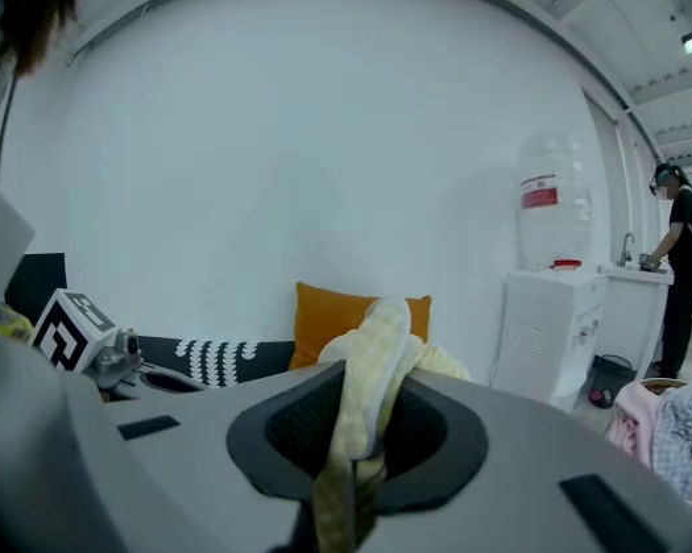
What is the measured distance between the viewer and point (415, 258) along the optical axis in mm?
615

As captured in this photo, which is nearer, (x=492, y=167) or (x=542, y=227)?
(x=542, y=227)

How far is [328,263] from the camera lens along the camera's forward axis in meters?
0.605

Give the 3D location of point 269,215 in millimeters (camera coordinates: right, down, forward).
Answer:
(-234, -184, 577)

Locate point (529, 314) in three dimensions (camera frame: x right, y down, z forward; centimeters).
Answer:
(61.4, 13.6, 51.2)

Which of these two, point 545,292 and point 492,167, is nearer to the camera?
point 545,292

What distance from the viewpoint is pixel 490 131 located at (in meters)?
0.560

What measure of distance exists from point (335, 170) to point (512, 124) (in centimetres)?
81.9

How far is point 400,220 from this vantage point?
597mm

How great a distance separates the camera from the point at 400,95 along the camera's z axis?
0.534 metres

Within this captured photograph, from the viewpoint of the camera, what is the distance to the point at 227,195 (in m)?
0.560

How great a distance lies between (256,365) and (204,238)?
42.7 cm

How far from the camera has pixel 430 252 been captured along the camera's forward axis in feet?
2.017

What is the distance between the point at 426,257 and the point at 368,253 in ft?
0.637

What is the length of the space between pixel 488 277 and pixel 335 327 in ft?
1.916

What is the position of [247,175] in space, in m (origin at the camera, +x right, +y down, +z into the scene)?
(-0.315, -0.311, 0.556)

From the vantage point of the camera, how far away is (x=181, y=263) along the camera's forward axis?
57.7cm

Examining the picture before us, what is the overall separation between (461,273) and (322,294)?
0.481 m

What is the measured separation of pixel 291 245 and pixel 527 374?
917mm

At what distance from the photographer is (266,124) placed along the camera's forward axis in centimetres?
53.4
